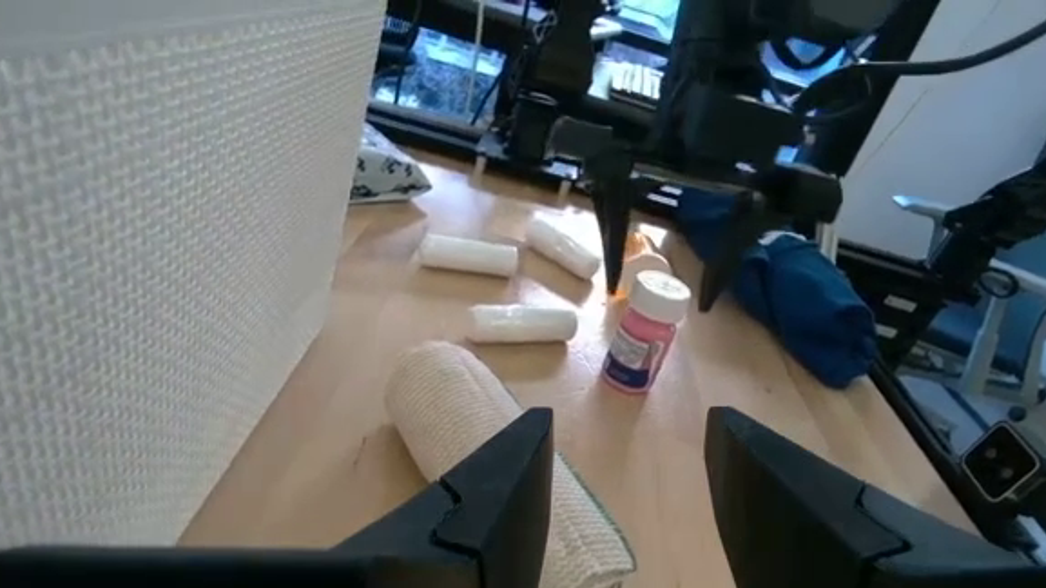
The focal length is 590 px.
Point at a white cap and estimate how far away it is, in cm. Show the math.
Location: (658, 296)
Edges: (634, 288), (687, 306)
Apparent size = √((687 − 634)² + (306 − 288)²) = 56 px
True size ≈ 3.7 cm
Distance = focal length × true size / apparent size = 590 × 3.7 / 56 = 39.0 cm
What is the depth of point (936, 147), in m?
2.86
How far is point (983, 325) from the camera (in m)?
1.67
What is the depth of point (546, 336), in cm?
43.2
